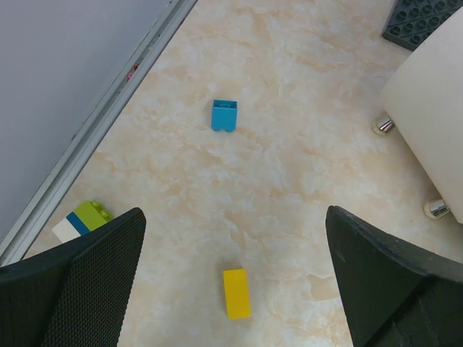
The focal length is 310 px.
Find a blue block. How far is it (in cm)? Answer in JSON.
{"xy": [224, 111], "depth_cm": 38.7}
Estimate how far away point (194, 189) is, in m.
0.388
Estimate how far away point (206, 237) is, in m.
0.373
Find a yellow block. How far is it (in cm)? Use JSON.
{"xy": [235, 276], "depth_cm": 34.0}
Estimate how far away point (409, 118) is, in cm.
32.4
